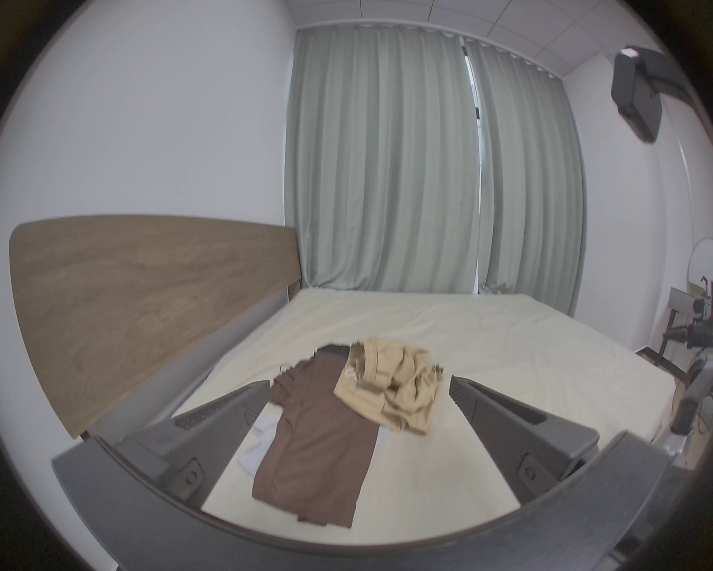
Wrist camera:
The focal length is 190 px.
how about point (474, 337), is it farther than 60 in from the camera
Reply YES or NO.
NO
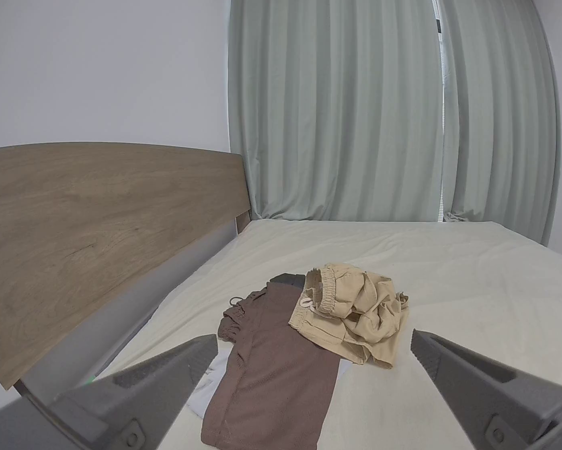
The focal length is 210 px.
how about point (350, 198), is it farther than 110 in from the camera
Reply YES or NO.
NO
